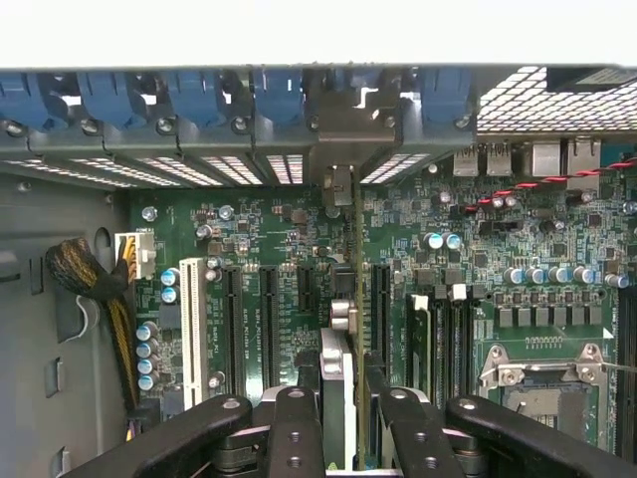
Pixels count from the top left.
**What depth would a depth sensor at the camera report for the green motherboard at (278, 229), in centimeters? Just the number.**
21.6

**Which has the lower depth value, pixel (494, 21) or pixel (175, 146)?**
pixel (494, 21)

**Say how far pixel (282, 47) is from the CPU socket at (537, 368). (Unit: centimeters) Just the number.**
22.3

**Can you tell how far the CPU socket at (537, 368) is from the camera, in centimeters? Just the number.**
21.6

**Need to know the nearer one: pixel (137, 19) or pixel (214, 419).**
pixel (137, 19)

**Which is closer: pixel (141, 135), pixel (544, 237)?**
pixel (141, 135)

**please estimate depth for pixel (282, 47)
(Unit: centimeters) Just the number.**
6.5

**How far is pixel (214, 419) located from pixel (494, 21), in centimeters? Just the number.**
10.1

